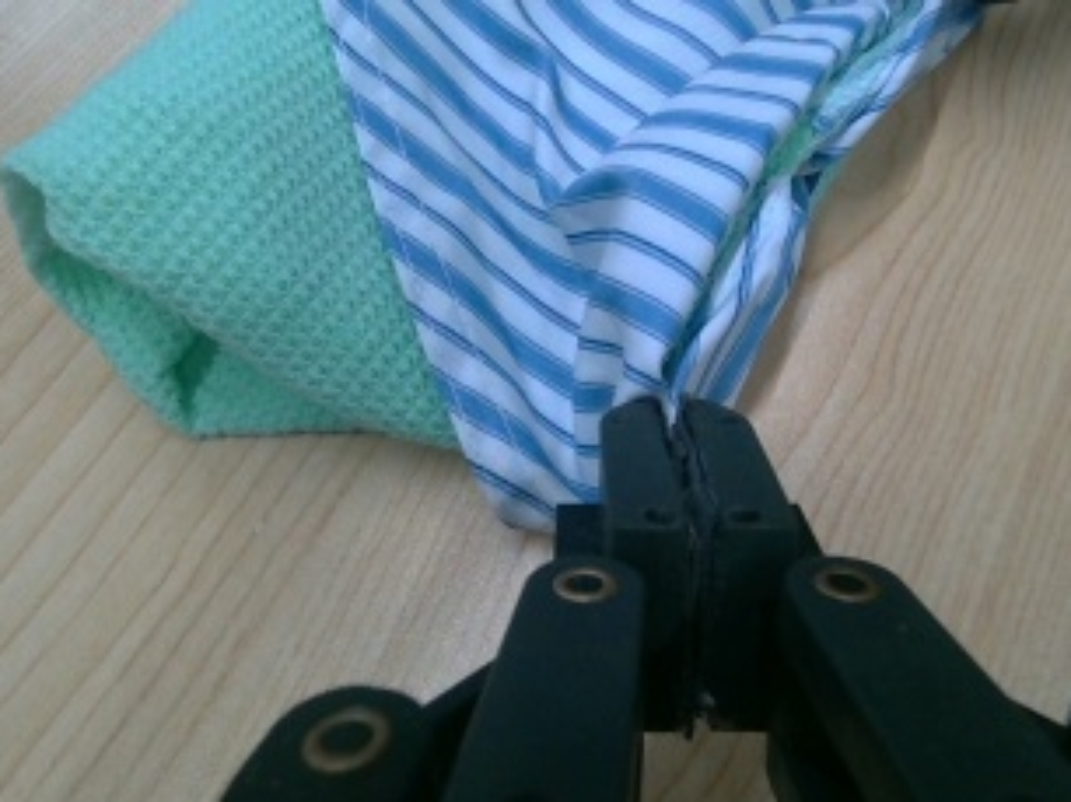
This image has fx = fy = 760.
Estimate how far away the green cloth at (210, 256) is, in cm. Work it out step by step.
Real size ≈ 6.3 cm
Opposite edges: (145, 47), (265, 431)
Size in pixels = sqrt((265 - 145)^2 + (431 - 47)^2) = 402 px
Distance = focal length * real size / size in pixels = 760 * 6.3 / 402 = 11.9 cm
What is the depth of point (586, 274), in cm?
11.2
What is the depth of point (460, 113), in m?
0.120
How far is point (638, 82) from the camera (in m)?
0.133
